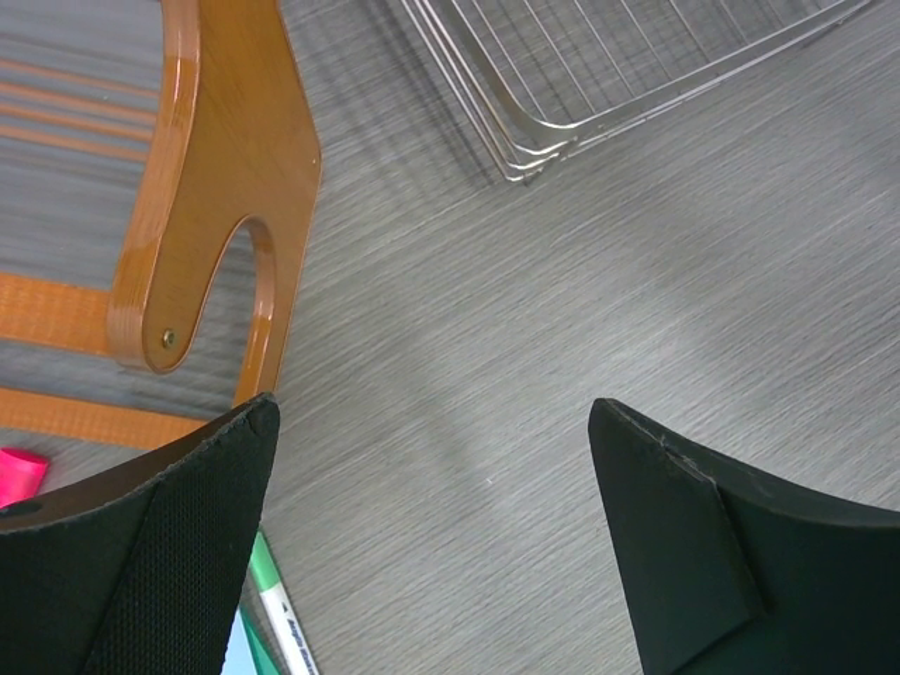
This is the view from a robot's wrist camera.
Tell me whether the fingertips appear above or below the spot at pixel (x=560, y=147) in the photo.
below

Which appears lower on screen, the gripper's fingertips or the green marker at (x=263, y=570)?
the green marker at (x=263, y=570)

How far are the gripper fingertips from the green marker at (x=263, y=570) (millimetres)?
206mm

